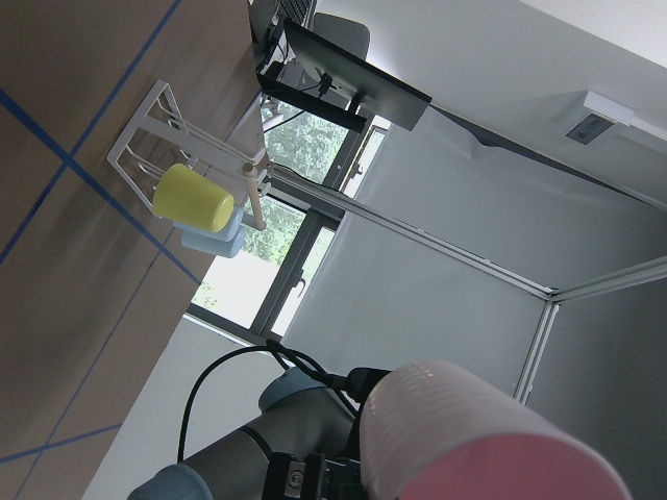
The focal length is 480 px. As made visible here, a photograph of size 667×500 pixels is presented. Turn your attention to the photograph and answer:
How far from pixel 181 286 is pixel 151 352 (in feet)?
0.57

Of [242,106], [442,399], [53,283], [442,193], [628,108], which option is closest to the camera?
[442,399]

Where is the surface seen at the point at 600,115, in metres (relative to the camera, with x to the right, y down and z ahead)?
(1.283, -0.664, 2.326)

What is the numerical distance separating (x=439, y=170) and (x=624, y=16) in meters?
1.14

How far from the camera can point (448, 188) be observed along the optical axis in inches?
111.20

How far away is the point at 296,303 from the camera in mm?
2732

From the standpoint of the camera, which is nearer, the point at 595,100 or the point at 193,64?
the point at 193,64

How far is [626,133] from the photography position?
2.45m

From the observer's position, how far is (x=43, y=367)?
690 millimetres

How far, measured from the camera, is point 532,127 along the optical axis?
2762 mm

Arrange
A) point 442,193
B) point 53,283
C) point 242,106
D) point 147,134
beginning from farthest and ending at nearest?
point 442,193 > point 242,106 > point 147,134 > point 53,283

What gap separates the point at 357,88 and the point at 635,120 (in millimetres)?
1935

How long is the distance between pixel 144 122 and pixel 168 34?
0.12 metres

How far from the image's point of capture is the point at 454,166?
2.86 m

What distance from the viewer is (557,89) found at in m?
2.40

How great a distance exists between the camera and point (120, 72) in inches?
22.00

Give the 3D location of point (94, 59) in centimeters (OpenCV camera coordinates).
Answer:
(-25.1, -20.2, 50.6)

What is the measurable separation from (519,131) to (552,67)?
58.0 cm

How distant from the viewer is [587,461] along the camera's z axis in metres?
0.16

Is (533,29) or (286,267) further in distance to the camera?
(286,267)

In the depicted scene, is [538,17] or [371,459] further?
[538,17]

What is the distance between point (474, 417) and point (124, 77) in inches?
22.55

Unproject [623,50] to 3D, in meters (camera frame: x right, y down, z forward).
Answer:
(1.223, -0.855, 2.035)
